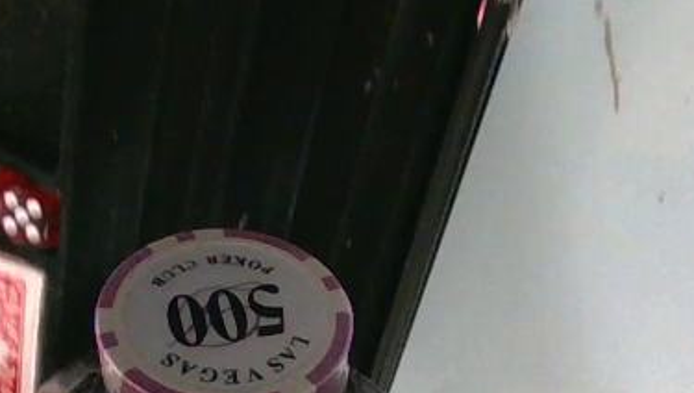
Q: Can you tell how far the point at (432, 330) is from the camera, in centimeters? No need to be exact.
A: 23 cm
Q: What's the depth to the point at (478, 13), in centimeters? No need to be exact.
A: 17 cm
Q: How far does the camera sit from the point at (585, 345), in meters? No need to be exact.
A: 0.22 m
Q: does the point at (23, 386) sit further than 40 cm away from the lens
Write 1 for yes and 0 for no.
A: 0
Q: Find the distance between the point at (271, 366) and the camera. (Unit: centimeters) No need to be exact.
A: 12 cm
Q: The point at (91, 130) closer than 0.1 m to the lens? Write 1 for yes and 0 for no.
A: 0
